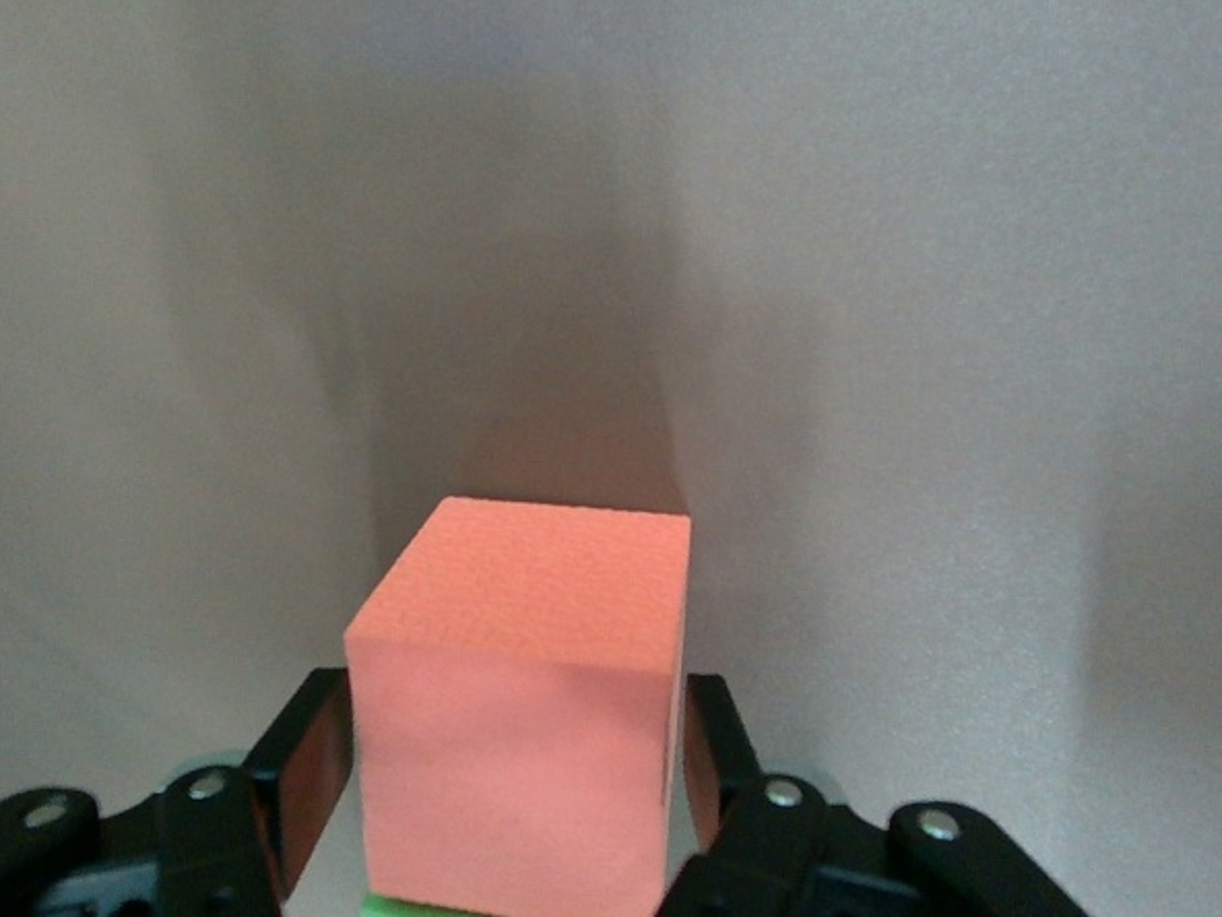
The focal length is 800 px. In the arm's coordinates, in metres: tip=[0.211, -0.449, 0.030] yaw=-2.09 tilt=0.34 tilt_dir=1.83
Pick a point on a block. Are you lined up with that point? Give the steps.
Block: at (512, 653)
Where the gripper would land: (517, 732)
Gap right in the image ≈ 0.007 m
Gap up in the image ≈ 0.034 m
Image right, in the arm's axes = (cos(yaw), sin(yaw)) = (cos(-2.09), sin(-2.09)) = (-0.496, -0.868)
Image up, in the arm's axes = (-sin(yaw), cos(yaw)) = (0.868, -0.496)
Move = gap right × image right + gap up × image up = 0.007 × (-0.496, -0.868) + 0.034 × (0.868, -0.496) = (0.026, -0.023) m
New position = tip + move = (0.211, -0.449) + (0.026, -0.023) = (0.237, -0.472) m
Length of the move = √(0.026² + (-0.023)²) = 0.035 m
Lined up (within 0.02 m)? 0.035 ≥ 0.02, so no
